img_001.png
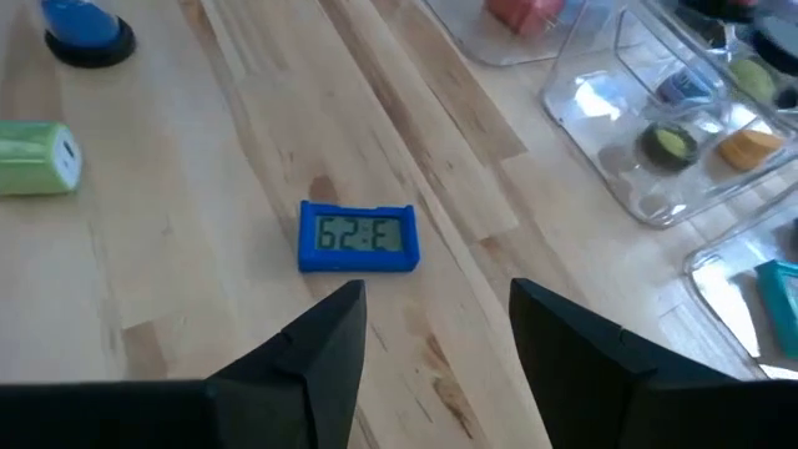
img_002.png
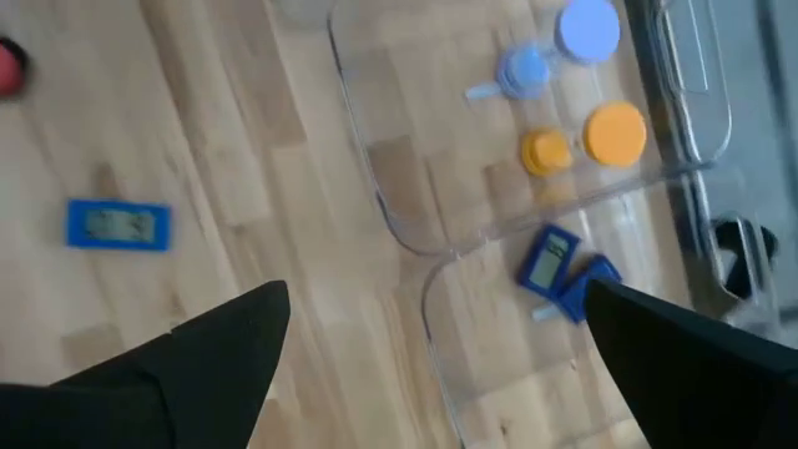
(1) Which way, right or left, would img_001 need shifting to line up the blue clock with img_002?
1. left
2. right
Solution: 1
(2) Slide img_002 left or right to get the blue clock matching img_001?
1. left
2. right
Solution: 2
